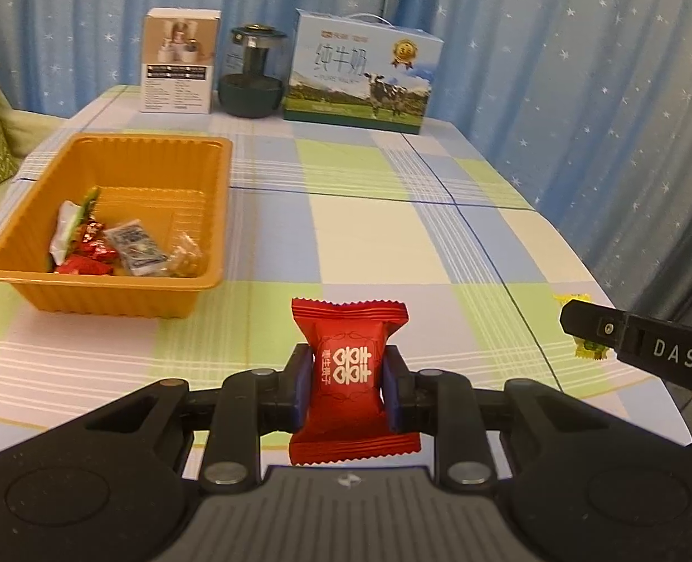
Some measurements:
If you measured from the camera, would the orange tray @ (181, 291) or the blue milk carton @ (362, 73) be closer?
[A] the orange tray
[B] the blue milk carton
A

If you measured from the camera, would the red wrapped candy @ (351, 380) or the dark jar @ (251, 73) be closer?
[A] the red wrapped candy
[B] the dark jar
A

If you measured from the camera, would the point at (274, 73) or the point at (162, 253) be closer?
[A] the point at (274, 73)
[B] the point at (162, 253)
B

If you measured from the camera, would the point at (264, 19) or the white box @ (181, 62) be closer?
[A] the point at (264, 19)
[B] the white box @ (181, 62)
B

